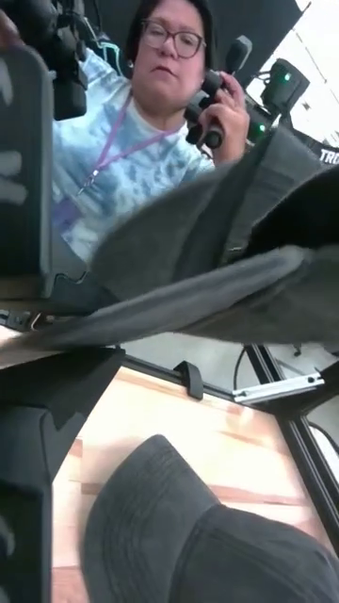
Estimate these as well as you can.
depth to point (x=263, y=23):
1331 mm
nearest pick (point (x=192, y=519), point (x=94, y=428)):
Point (x=192, y=519)
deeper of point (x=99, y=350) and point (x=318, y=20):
Point (x=318, y=20)
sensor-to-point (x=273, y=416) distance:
545 mm
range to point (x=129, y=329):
86 mm
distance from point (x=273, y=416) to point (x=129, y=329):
538 mm
